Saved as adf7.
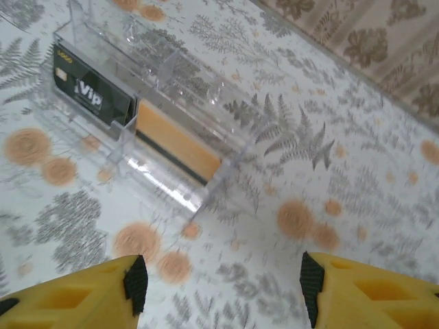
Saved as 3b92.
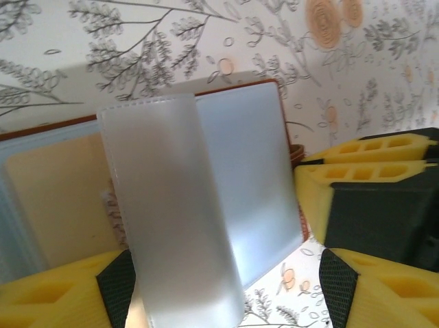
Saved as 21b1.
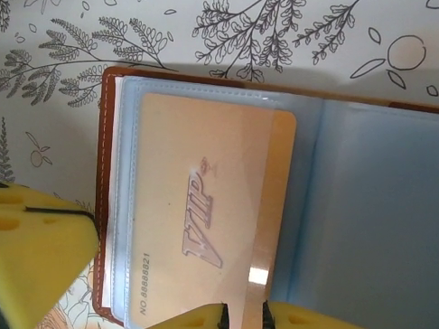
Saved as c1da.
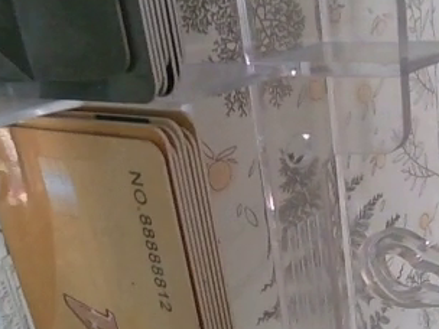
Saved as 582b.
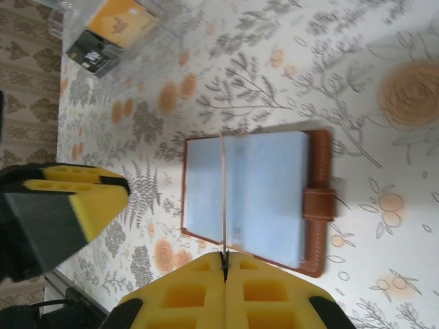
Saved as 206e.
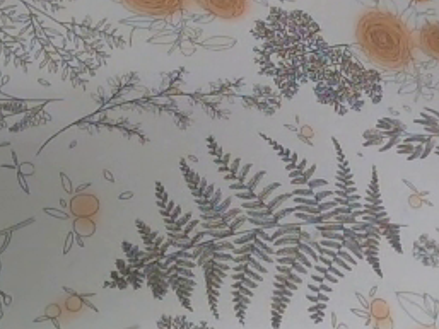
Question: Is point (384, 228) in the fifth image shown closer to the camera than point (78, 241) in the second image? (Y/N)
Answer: N

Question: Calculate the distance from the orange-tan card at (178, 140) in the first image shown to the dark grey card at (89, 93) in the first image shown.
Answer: 9.6 cm

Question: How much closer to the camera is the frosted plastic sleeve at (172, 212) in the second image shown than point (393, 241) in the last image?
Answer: 25.7 cm

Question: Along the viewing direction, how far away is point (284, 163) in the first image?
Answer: 33.2 cm

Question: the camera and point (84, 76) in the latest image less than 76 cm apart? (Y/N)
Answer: Y

